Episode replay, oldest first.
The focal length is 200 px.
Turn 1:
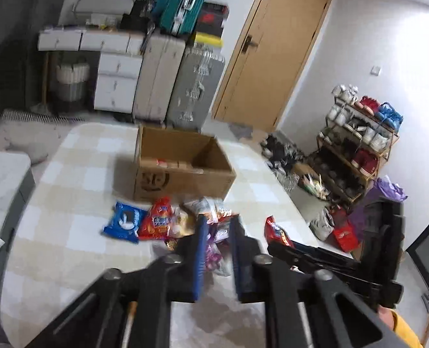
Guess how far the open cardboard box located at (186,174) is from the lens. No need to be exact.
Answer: The camera is separated from the open cardboard box located at (186,174) by 0.4 m.
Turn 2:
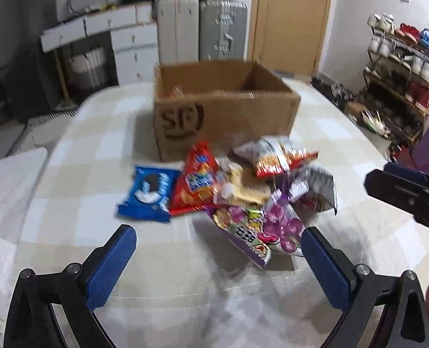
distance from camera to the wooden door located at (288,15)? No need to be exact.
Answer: Measured from the camera, the wooden door located at (288,15) is 1.5 m away.
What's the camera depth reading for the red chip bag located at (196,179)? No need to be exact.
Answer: In this image, the depth of the red chip bag located at (196,179) is roughly 0.2 m.
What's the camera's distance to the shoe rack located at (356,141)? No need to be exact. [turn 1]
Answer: From the lens, the shoe rack located at (356,141) is about 1.4 m away.
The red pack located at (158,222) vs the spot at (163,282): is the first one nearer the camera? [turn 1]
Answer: No.
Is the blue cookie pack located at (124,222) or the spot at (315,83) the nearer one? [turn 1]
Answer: The blue cookie pack located at (124,222) and the spot at (315,83) differ in depth, and the closer of them is the blue cookie pack located at (124,222).
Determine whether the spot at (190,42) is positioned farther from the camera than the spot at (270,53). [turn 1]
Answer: No.
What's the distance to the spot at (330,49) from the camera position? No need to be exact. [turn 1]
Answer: As far as I can tell, the spot at (330,49) is 1.8 m from the camera.
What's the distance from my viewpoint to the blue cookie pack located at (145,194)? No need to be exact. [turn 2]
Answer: The picture puts the blue cookie pack located at (145,194) at a depth of 0.2 m.
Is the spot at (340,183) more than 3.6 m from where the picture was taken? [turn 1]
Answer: No.
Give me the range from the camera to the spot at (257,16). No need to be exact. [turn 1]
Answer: From the lens, the spot at (257,16) is about 1.7 m away.
